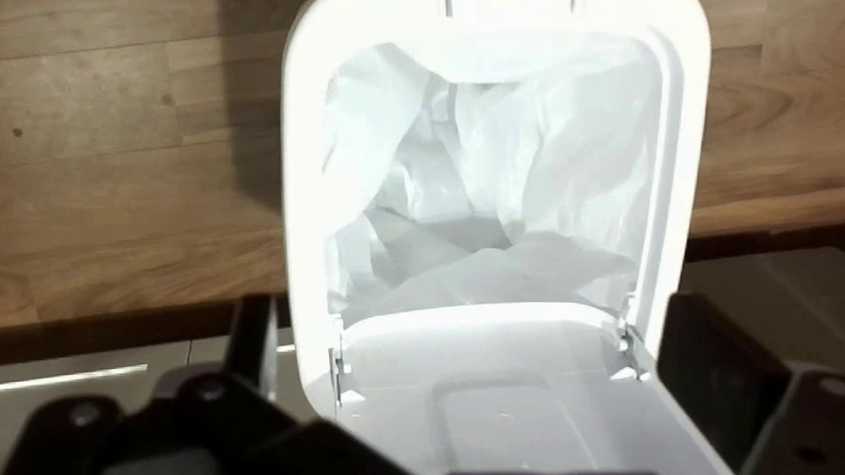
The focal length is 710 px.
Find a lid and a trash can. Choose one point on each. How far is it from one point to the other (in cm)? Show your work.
Lid: at (471, 10), depth ≈ 48.4 cm
Trash can: at (496, 71), depth ≈ 62.0 cm
Offset across the image ≈ 4.8 cm
Depth offset = 62.0 − 48.4 = 13.6 cm
Distance = √(offset across the image² + depth offset²) = √(4.8² + 13.6²) = 14.4 cm
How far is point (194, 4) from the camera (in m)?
1.02
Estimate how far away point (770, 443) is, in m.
0.10
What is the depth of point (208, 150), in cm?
110.0
